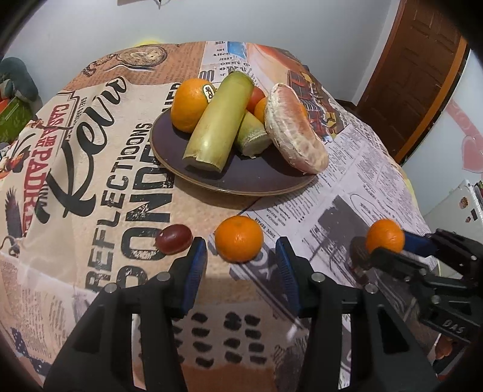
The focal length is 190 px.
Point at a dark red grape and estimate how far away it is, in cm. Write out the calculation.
Location: (174, 238)
Edges: (167, 226), (180, 252)
Size in pixels = √((180 − 167)² + (252 − 226)²) = 29 px
Physical size ≈ 2.0 cm
Distance = focal length × physical size / size in pixels = 190 × 2.0 / 29 = 13.1 cm
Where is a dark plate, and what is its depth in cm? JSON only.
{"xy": [257, 181], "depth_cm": 16.3}
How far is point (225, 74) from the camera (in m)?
0.308
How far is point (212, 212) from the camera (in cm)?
15.1
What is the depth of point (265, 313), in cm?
10.8
